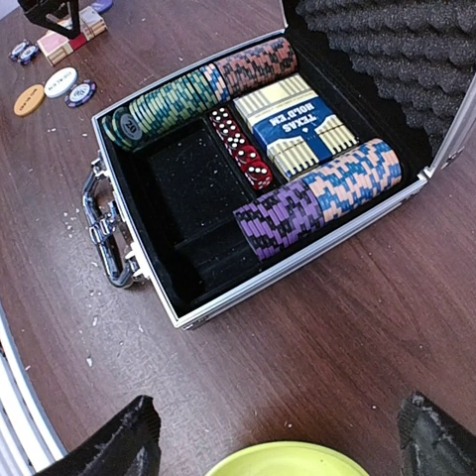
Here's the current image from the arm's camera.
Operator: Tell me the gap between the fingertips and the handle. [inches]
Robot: 8.2
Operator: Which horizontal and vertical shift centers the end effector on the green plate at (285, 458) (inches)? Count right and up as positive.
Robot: 0.2, -4.9
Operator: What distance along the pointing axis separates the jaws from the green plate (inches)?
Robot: 2.1
